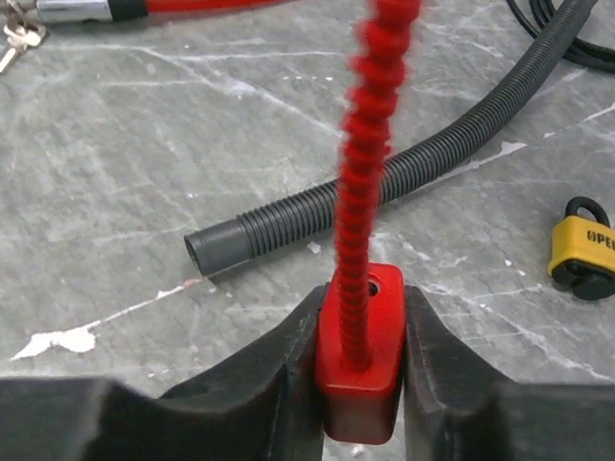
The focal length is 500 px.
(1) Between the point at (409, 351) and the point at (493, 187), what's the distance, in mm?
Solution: Around 260mm.
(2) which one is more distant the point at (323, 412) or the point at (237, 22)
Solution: My answer is the point at (237, 22).
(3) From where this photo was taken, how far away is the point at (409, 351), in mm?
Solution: Around 93mm.
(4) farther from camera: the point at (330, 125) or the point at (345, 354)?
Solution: The point at (330, 125), by depth.
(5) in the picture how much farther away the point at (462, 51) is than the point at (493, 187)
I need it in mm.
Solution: It's 53mm deeper.
